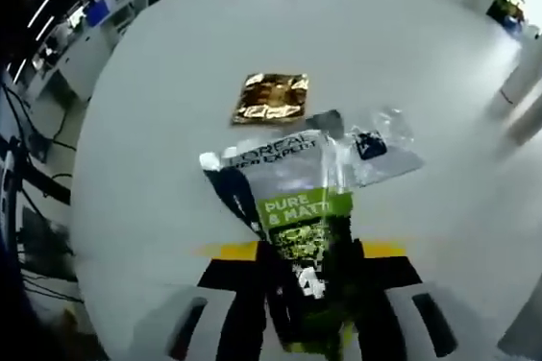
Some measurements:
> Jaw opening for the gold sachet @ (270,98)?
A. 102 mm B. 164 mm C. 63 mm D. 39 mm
C
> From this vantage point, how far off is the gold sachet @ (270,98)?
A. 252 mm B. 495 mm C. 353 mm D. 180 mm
D
